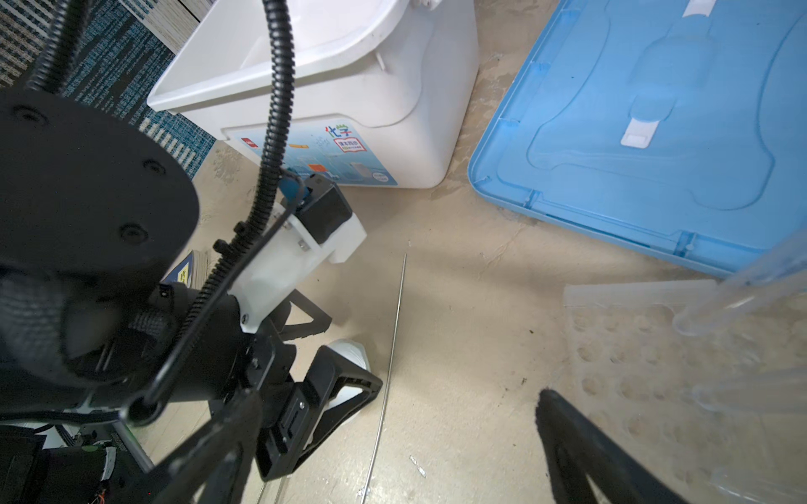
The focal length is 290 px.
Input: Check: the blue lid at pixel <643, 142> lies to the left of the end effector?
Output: no
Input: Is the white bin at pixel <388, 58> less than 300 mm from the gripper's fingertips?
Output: yes
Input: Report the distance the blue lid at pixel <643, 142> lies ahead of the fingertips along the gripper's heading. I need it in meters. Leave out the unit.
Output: 0.181
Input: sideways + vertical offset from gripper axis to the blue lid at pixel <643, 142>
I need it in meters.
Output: right by 0.203; up by 0.056
